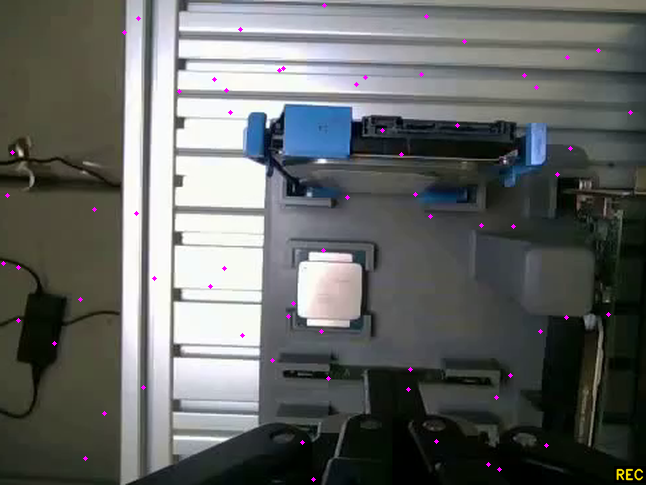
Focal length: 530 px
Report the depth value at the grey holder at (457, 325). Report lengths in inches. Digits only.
14.0
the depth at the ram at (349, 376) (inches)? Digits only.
14.2
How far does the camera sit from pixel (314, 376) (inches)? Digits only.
13.5
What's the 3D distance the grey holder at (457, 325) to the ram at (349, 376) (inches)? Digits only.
3.2
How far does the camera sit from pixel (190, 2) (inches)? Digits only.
14.6
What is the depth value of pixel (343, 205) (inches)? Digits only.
14.1
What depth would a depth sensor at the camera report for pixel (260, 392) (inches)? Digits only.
14.6
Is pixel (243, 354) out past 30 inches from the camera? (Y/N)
N.
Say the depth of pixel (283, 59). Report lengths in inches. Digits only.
14.4
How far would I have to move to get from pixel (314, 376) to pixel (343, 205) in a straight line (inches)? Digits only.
4.5
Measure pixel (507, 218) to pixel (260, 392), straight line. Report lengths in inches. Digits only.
8.2
